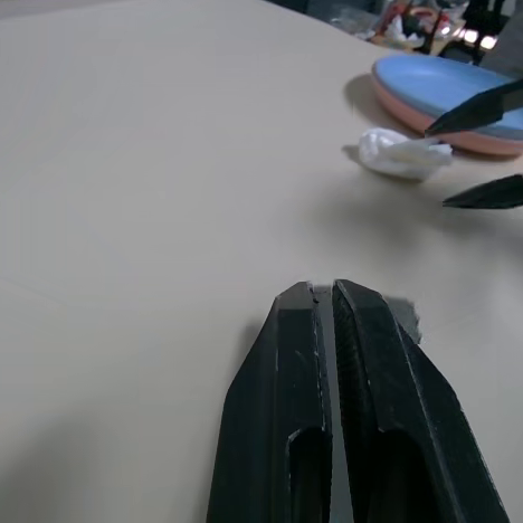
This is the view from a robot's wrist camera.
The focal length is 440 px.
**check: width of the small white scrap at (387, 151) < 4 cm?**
yes

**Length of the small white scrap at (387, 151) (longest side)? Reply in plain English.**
6.7 cm, roughly.

